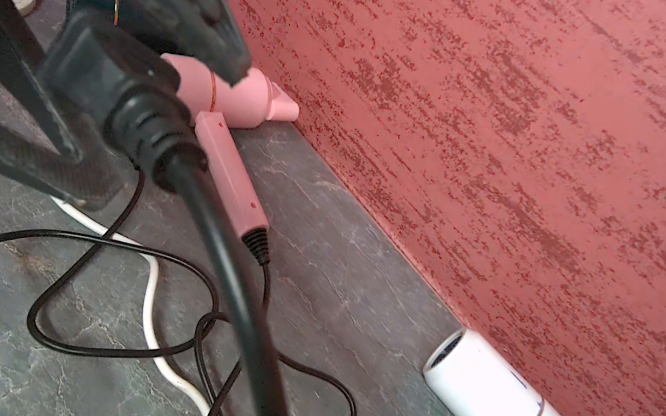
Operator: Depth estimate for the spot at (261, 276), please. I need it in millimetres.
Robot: 393 millimetres
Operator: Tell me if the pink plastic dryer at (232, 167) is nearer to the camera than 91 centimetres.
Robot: yes
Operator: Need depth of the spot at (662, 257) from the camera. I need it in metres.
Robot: 0.402 metres
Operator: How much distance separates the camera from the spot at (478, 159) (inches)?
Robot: 18.5 inches
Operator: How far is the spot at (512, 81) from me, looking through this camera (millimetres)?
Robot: 432 millimetres
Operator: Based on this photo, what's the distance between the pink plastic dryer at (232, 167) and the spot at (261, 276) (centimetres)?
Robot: 9.9 centimetres
